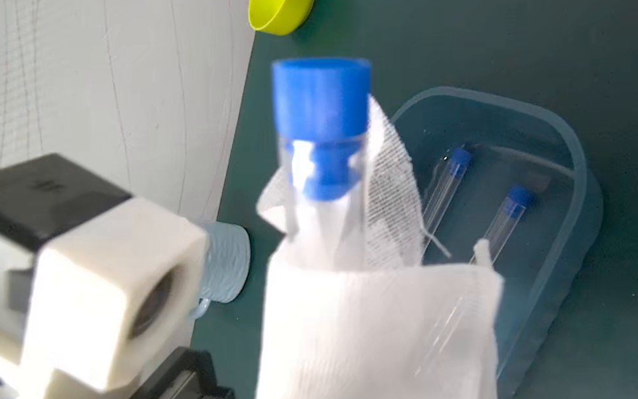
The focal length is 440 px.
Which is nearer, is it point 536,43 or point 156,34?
point 536,43

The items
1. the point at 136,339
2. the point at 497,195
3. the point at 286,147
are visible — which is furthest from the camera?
the point at 497,195

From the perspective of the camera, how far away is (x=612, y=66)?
29.1 centimetres

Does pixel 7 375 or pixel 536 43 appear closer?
pixel 7 375

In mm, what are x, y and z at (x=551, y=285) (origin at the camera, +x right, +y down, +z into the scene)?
(127, 44, 232)

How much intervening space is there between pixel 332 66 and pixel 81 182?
0.071m

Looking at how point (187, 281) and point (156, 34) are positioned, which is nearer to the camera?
point (187, 281)

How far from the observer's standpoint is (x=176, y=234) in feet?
0.335

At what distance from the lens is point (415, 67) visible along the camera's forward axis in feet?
1.427

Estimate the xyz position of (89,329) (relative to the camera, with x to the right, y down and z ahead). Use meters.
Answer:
(-0.046, 0.025, 0.087)

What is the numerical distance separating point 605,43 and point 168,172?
22.57 inches

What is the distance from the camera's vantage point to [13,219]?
0.089 metres

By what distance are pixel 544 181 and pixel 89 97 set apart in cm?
58.0

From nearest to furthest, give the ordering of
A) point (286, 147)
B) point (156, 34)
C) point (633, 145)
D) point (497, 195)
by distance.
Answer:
point (286, 147) < point (633, 145) < point (497, 195) < point (156, 34)

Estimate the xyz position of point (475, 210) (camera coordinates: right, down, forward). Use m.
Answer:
(0.123, 0.009, 0.338)

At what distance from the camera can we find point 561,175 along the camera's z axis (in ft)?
0.965

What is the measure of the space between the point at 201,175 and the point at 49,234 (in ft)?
2.098

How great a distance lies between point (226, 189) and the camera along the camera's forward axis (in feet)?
2.263

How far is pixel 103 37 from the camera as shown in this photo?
24.89 inches

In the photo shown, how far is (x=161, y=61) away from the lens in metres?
0.677

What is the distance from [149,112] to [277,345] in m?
0.645

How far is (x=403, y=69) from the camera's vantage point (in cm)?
44.9

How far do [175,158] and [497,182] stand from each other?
0.508 metres
